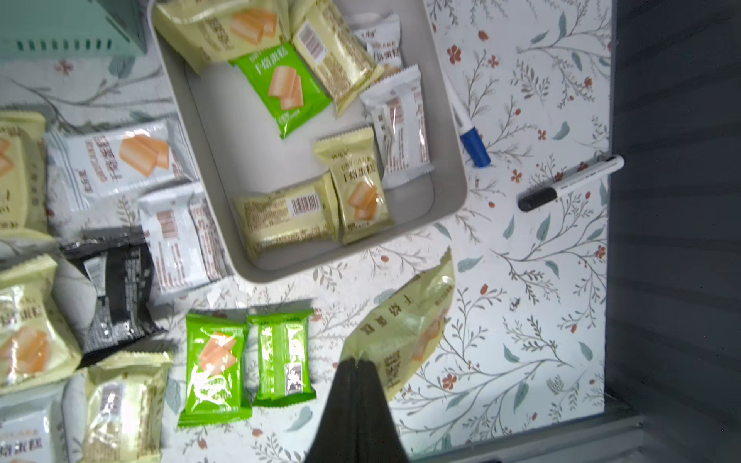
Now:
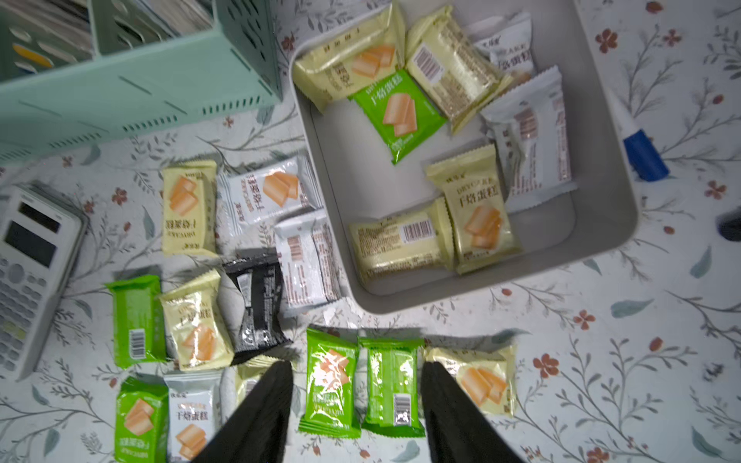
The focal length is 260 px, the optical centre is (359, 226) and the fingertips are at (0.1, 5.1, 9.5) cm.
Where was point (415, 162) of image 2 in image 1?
[303, 138]
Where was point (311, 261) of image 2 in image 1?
[188, 238]
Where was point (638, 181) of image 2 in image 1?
[473, 167]
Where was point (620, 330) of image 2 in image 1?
[463, 282]
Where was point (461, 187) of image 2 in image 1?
[345, 164]
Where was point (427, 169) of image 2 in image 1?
[314, 146]
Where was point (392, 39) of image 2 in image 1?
[273, 7]
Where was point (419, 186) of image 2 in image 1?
[307, 161]
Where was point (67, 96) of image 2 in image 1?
out of view
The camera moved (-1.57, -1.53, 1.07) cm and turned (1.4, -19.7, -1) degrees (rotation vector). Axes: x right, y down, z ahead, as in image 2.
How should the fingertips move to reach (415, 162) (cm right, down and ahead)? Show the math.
Match in image 1: (303, 138)
Lens distortion: small
Without the rotation = (303, 138) rotated by (-1.4, 19.7, 1) degrees = (395, 146)
Disparity in x = 395 - 415 = -20 px
Pixels from centre = 395 - 359 = 36 px
Depth = (focal length * move right - pixels from centre * move ahead) / disparity = (260 * (-1.57) - 36 * 1.07) / (-20) = (-408.2 - 38.52) / (-20) = -446.72 / (-20) = 22.3 cm
Right of the camera ≈ 4.8 cm
Down from the camera ≈ -5.1 cm
From the fingertips = (right, down, depth) - fingertips = (4.8, -5.1, 22.3) - (0.1, 5.1, 9.5) = (4.7, -10.2, 12.8) cm
Between the fingers? no
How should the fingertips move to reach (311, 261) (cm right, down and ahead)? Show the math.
Match in image 1: (188, 238)
Lens distortion: small, but non-square pixels can throw off triangulation
Depth ≈ 22.1 cm
Right of the camera ≈ -4.1 cm
Down from the camera ≈ 2.7 cm
From the fingertips = (right, down, depth) - fingertips = (-4.1, 2.7, 22.1) - (0.1, 5.1, 9.5) = (-4.2, -2.4, 12.6) cm
Between the fingers? no
